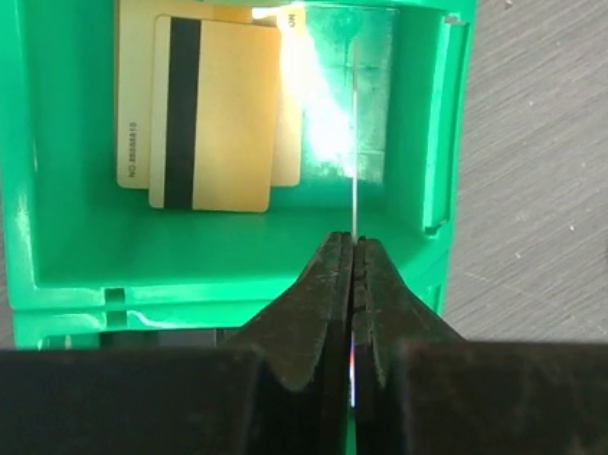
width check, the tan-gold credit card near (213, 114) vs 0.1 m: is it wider no
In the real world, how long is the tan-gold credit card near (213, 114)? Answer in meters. 0.085 m
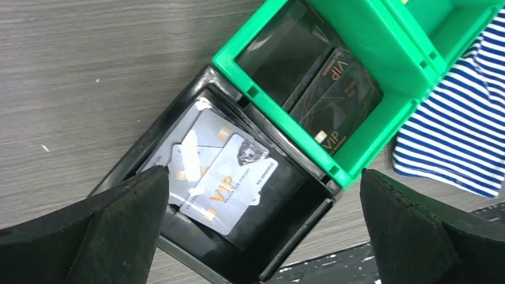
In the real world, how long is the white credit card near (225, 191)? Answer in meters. 0.087 m
